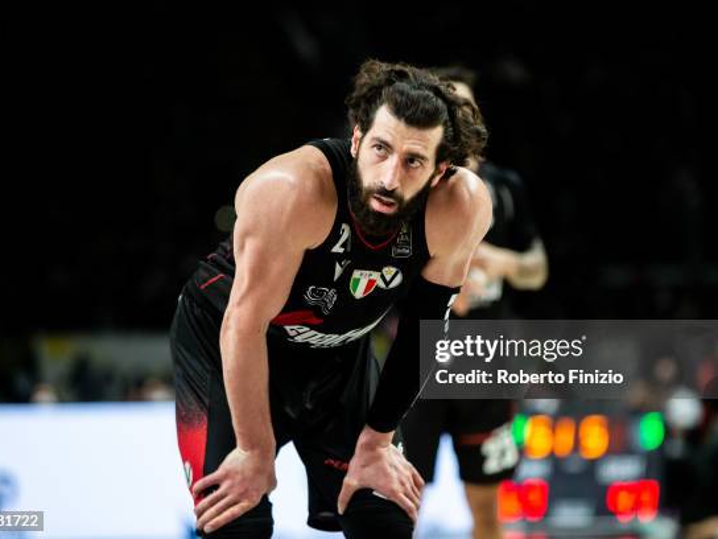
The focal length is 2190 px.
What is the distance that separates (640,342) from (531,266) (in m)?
7.29

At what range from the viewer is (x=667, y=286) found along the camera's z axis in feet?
90.4

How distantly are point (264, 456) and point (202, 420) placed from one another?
51cm

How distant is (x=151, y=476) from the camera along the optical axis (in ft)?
41.4

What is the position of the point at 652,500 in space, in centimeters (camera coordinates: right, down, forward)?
(172, 135, 1284)

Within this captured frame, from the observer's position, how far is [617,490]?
12.7 meters

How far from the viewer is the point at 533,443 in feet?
40.4

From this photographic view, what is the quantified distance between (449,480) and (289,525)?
3.85 ft

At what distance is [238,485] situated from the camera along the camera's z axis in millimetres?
5651

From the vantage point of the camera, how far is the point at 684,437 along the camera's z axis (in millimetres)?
14613

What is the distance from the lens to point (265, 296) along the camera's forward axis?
5413 millimetres

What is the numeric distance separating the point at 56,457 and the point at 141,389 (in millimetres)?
5774

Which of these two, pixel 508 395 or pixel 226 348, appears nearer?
pixel 226 348

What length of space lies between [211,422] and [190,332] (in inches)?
18.5

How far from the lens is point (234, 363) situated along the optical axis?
5491 mm

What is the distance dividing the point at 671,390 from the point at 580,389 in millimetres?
4251

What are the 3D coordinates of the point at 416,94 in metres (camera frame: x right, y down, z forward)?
(0.14, -0.43, 5.44)

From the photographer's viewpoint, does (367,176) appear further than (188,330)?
No

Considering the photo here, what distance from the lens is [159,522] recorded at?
41.0ft

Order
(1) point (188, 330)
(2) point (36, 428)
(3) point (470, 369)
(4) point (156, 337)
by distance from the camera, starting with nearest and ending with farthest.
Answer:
1. (1) point (188, 330)
2. (3) point (470, 369)
3. (2) point (36, 428)
4. (4) point (156, 337)

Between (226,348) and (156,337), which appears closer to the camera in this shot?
(226,348)

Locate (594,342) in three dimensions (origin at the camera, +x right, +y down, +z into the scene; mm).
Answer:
(1346, 419, 12547)

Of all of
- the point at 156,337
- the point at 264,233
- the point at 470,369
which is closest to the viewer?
the point at 264,233
